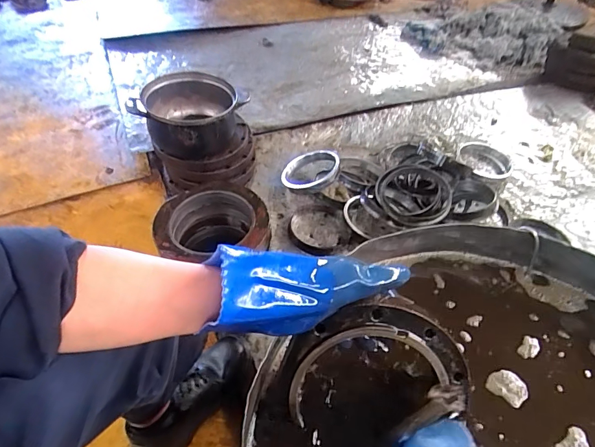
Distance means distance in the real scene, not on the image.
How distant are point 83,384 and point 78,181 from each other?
975 millimetres

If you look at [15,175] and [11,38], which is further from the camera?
[11,38]

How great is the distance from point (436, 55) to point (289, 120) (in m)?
0.841

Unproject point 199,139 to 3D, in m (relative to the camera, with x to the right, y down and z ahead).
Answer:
(-0.234, -0.201, 0.931)

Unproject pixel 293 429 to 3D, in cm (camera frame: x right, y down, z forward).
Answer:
(-0.4, 23.1, 44.8)

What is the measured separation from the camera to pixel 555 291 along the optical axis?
574 mm

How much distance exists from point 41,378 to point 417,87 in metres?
1.507

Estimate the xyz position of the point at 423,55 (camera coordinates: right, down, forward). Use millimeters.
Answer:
(574, -768, 1756)

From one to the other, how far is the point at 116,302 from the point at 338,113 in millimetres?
1229

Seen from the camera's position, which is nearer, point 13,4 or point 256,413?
point 256,413

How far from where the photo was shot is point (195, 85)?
1.049 m

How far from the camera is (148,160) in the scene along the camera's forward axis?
1.253 meters

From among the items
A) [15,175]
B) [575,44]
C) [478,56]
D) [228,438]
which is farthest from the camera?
[478,56]

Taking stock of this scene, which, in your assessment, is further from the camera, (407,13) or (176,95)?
(407,13)

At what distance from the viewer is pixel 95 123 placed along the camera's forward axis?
4.535 ft

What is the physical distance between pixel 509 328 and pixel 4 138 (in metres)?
1.557

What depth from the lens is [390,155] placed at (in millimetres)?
1194

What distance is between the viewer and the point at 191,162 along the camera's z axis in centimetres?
99.6

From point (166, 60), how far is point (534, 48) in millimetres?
1617

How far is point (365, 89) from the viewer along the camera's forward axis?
155.6 cm

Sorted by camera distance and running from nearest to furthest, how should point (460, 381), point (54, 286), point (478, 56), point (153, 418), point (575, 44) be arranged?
point (54, 286) → point (460, 381) → point (153, 418) → point (575, 44) → point (478, 56)

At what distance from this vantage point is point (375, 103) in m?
1.455

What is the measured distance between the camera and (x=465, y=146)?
1.242 meters
